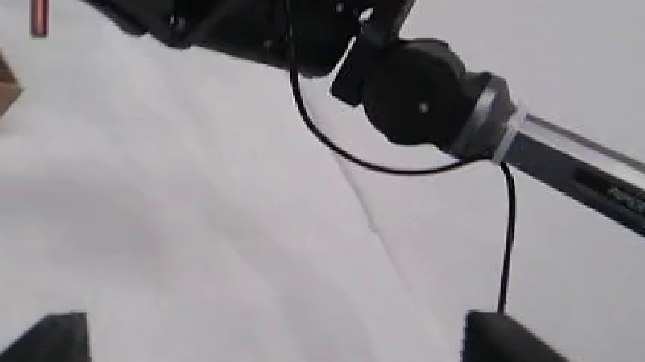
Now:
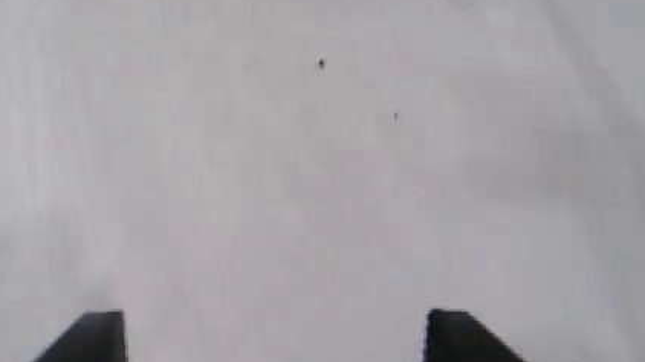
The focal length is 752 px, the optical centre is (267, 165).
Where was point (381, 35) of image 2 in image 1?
[50, 230]
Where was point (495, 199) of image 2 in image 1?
out of view
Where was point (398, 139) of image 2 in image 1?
hidden
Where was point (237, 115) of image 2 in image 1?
out of view
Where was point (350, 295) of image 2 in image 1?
out of view
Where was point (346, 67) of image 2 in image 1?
[13, 272]
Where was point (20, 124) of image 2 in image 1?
out of view
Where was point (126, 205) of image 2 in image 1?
out of view
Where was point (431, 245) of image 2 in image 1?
out of view
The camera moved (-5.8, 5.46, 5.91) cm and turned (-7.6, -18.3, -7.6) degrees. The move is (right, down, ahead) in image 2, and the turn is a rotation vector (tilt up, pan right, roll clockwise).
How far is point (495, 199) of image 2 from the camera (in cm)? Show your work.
In image 1: out of view, so can't triangulate
Depth by eye ≈ 54.4 cm
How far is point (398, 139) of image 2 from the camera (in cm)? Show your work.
In image 1: hidden, so can't triangulate
Depth by eye ≈ 50.7 cm
